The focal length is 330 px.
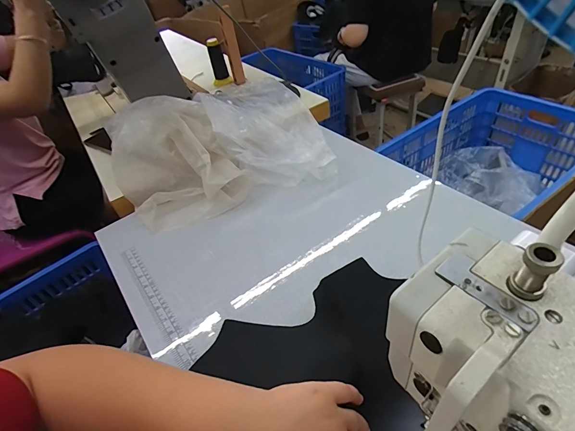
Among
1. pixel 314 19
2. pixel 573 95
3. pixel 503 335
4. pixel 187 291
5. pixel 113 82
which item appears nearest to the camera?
pixel 503 335

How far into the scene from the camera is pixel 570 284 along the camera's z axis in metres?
0.19

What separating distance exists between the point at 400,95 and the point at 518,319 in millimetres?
1558

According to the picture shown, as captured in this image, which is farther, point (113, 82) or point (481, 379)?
point (113, 82)

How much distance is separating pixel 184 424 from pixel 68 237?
0.94m

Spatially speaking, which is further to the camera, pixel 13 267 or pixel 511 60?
pixel 511 60

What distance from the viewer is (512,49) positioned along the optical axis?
1.55 metres

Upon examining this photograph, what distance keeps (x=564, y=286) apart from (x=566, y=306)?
13 mm

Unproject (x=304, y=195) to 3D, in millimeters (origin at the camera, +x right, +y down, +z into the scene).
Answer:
(32, -39, 638)

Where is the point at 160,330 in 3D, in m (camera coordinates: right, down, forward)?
(-0.174, 0.158, 0.460)

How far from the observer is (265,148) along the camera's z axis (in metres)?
0.67

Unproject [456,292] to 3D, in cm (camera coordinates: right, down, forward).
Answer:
(9.8, 4.4, 19.4)

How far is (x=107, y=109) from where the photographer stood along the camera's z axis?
3.556 ft

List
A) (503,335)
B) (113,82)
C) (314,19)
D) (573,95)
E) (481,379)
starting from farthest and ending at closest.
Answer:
(314,19) → (573,95) → (113,82) → (503,335) → (481,379)

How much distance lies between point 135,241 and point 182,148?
0.20 metres

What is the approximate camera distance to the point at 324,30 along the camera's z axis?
1.61 m

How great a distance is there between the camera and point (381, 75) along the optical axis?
166.0cm

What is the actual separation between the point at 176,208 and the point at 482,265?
0.55 metres

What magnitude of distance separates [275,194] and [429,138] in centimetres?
69.4

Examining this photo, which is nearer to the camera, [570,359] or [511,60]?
[570,359]

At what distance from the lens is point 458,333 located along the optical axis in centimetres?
17.7

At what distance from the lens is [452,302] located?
0.19 m

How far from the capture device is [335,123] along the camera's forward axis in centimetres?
160.1
